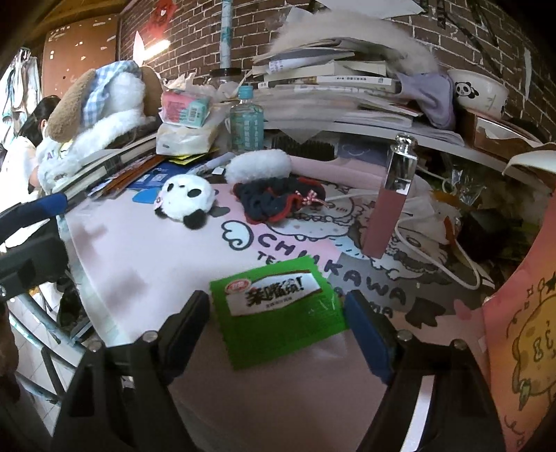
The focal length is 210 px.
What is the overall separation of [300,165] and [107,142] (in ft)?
0.926

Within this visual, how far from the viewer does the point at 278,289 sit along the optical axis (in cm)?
12.7

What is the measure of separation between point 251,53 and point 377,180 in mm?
682

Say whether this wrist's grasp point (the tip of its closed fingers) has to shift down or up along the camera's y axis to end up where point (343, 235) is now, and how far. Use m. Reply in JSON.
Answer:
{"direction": "up", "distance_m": 0.037}

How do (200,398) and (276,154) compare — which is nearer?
(200,398)

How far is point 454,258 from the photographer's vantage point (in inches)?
6.02

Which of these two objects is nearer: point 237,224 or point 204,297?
point 204,297

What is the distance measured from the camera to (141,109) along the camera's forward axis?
0.835ft

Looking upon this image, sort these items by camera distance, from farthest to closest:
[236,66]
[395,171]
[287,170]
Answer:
[236,66]
[287,170]
[395,171]

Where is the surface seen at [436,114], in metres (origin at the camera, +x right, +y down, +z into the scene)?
(0.237, -0.181, 0.212)

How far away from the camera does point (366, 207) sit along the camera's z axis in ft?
0.702

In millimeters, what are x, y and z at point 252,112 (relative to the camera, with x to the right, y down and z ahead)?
(-37, -180, 272)

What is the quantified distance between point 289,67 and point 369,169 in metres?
0.231

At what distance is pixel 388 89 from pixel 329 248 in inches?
9.75

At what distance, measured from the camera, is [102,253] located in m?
0.153

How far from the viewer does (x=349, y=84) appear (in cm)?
24.4

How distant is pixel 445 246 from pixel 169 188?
0.281m

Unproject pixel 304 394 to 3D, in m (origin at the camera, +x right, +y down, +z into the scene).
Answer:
(0.014, 0.079, 0.084)

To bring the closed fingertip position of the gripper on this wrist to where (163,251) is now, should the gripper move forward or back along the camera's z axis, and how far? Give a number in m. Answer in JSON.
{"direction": "forward", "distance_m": 0.029}

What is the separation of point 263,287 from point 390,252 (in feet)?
0.362

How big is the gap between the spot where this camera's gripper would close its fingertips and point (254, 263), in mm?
34

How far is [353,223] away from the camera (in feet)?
0.628

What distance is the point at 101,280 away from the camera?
0.130 metres

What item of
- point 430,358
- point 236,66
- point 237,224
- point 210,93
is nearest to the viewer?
point 430,358

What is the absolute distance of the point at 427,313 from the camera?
0.114 metres

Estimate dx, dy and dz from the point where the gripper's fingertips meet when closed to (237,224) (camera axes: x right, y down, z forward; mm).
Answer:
(-36, -47, 57)

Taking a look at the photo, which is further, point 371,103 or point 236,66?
point 236,66
